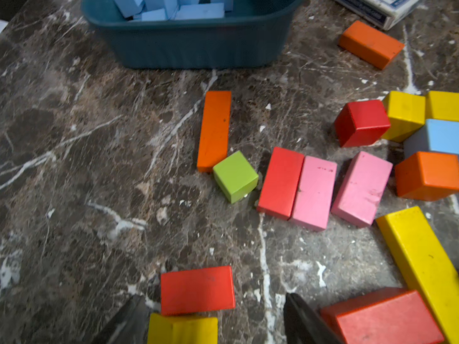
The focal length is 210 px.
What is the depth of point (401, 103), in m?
0.19
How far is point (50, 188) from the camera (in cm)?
23.5
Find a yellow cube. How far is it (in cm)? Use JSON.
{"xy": [181, 338], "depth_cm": 15.2}
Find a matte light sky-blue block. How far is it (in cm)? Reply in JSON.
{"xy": [441, 136], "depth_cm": 17.7}
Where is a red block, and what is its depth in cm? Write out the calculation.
Position in the image: (362, 122)
Endpoints: (360, 101), (364, 145)
Apparent span = sqrt((364 - 360)^2 + (145 - 101)^2) = 44 px
Actual span ≈ 4.0 cm
Depth = focal length * actual span / apparent span = 210 * 4.0 / 44 = 19.1 cm
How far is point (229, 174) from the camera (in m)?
0.19
